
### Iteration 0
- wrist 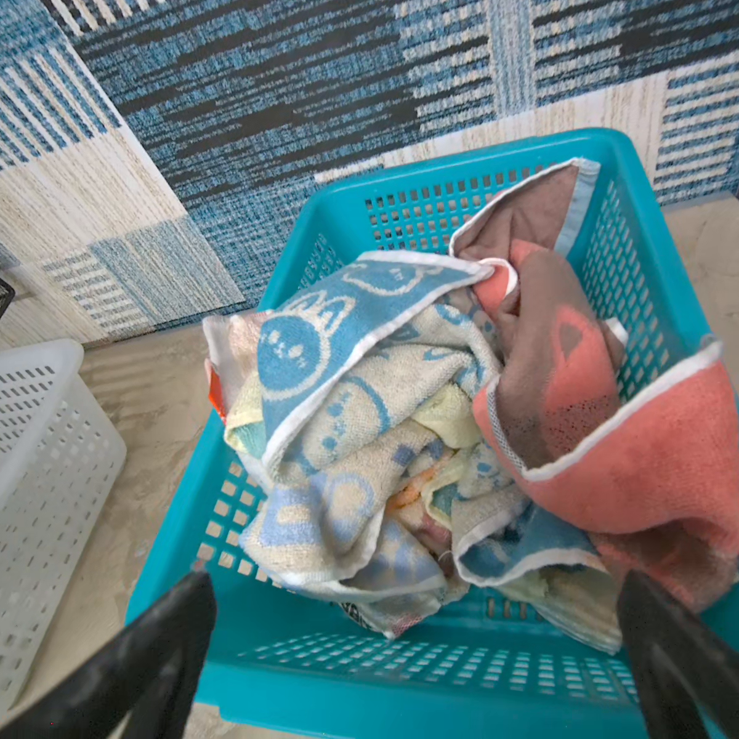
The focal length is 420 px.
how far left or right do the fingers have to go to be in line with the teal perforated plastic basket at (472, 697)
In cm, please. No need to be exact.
For the teal perforated plastic basket at (472, 697): 2cm to the right.

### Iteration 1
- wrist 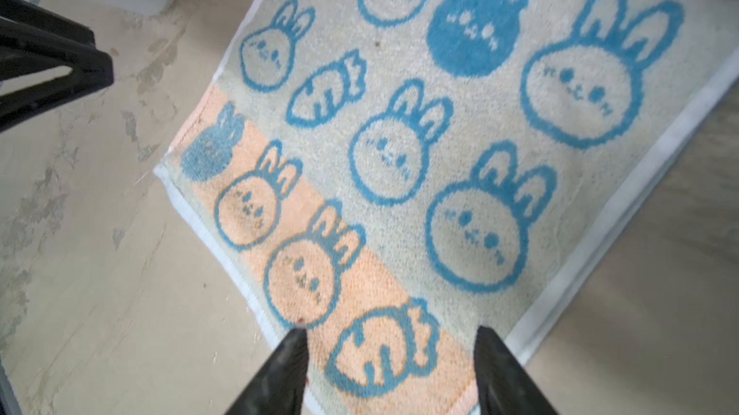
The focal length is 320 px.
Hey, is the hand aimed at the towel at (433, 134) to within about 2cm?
No.

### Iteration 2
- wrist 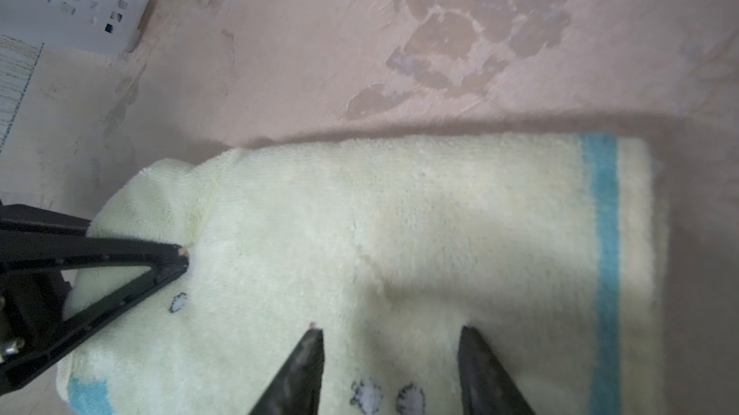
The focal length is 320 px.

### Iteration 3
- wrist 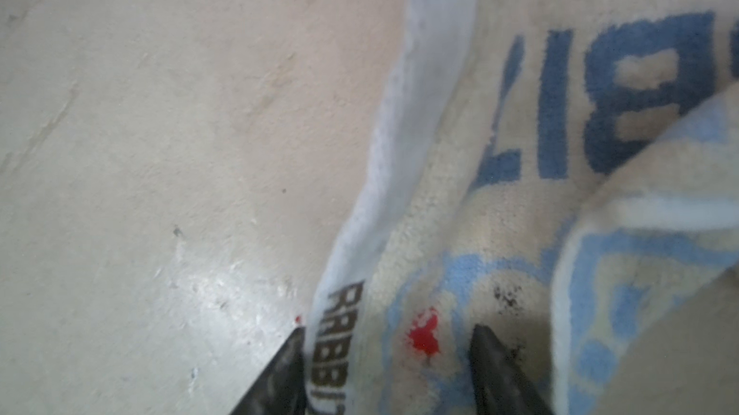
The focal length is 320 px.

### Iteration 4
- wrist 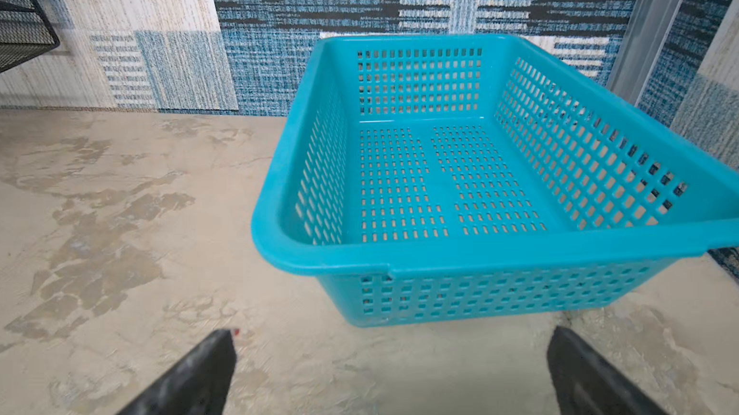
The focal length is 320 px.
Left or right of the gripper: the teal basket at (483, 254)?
Easy: right.
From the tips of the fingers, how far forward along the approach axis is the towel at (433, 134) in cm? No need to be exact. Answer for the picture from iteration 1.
The towel at (433, 134): 10cm.
